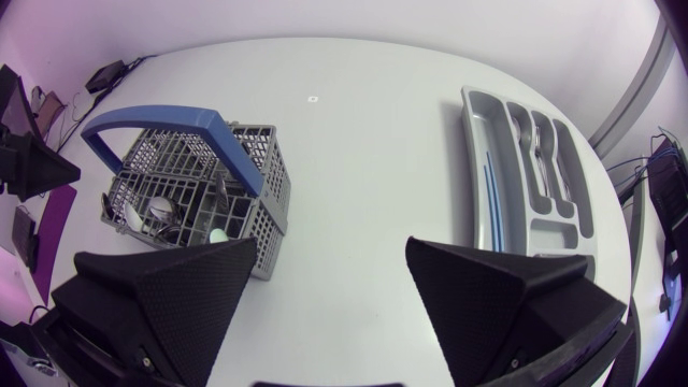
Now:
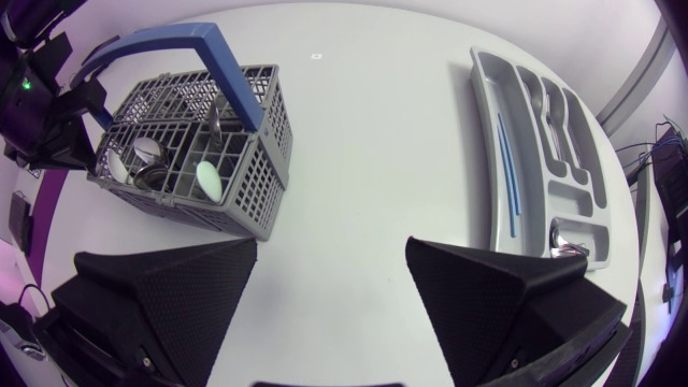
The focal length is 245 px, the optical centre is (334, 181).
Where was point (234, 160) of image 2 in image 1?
[240, 222]
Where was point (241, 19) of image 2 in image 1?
[237, 55]
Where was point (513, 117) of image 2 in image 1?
[501, 155]
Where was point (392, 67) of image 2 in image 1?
[385, 109]
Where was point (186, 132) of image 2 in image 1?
[195, 191]
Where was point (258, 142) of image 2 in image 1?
[259, 204]
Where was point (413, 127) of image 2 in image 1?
[402, 172]
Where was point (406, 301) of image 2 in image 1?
[393, 333]
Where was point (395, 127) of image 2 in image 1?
[385, 173]
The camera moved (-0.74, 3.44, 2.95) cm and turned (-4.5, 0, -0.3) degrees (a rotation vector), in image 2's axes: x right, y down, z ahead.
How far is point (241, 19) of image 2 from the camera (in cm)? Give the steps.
Same point in image 1: (237, 55)
Lens distortion: too large to triangulate
Depth by eye: about 50.0 cm
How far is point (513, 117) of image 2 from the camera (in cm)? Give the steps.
Same point in image 1: (501, 155)
Lens distortion: too large to triangulate
Depth by eye: about 31.6 cm
